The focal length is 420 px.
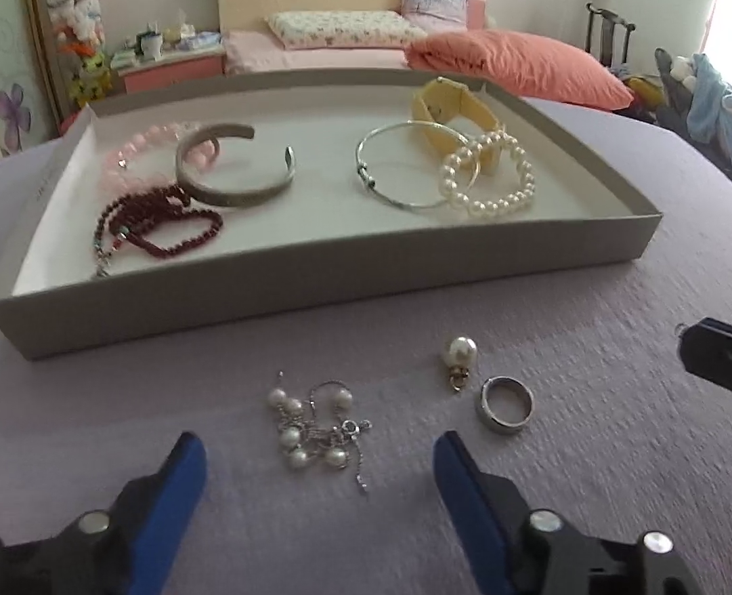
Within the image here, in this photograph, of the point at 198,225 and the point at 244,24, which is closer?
the point at 198,225

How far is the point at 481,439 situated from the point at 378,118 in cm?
24.2

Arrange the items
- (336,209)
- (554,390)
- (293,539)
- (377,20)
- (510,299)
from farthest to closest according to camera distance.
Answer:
(377,20) → (336,209) → (510,299) → (554,390) → (293,539)

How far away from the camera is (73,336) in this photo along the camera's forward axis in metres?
0.125

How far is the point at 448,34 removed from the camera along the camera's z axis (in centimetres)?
121.1

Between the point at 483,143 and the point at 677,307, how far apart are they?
151 mm

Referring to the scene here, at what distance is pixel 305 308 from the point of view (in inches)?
6.30

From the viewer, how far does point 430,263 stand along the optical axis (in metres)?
0.159

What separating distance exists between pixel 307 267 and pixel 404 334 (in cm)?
4.5

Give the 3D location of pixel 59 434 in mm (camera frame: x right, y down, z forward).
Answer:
(-105, 45, 109)

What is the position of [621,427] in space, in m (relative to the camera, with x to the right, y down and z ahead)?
(0.105, 0.048, 0.139)

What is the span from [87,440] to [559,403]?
17.1cm

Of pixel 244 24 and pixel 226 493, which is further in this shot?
pixel 244 24

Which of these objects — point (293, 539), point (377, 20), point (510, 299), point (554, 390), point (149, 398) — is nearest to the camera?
point (293, 539)

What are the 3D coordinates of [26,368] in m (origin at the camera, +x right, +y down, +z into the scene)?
(-0.135, 0.025, 0.123)

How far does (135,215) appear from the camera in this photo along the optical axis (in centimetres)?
17.8

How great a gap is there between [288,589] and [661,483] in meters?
0.144

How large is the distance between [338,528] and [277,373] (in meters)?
0.057

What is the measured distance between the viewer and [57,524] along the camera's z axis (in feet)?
0.288

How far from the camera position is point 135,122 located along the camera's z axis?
0.812 ft

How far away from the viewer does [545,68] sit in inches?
42.96

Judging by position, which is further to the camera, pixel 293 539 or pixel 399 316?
pixel 399 316

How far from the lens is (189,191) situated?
0.619ft
